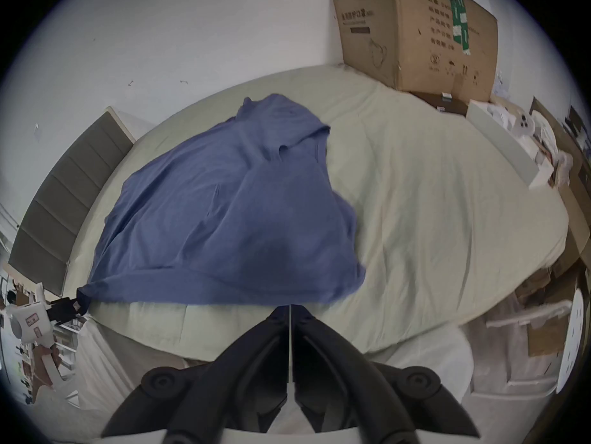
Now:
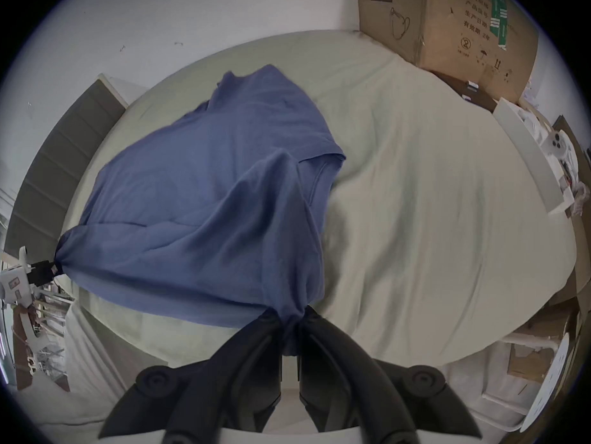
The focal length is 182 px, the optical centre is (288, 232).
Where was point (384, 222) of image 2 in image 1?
[389, 210]
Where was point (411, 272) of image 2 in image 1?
[416, 242]
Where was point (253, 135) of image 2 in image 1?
[277, 158]
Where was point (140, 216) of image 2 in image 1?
[174, 228]
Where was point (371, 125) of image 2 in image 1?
[367, 144]
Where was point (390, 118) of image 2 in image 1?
[380, 137]
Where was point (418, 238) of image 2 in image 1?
[416, 218]
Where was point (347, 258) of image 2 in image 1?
[368, 237]
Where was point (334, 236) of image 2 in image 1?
[355, 224]
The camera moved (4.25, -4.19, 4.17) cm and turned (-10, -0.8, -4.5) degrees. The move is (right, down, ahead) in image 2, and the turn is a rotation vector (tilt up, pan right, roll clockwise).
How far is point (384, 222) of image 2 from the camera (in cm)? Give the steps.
In image 1: (389, 210)
Lens distortion: too large to triangulate
Depth ≈ 15.0 cm
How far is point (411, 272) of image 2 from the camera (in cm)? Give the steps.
In image 1: (416, 242)
Lens distortion: too large to triangulate
Depth ≈ 13.0 cm
